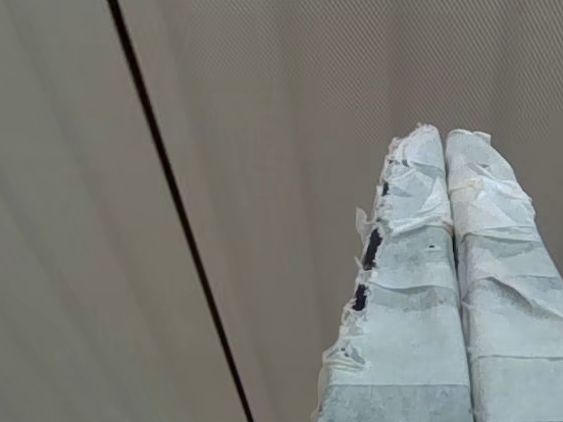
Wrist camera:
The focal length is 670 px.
Prompt: Need to know how much deeper the surface at <299, 375> is than the surface at <322, 277>.
Response: 0.081 m

Prompt: How much distance separates the camera from the surface at <258, 285>?
Response: 0.381 m

Prompt: I'm checking: the surface at <394, 47> further than 0.14 m from the camera?
Response: Yes

Prompt: Estimate the distance between the camera and the surface at <184, 138>.
Response: 0.306 m

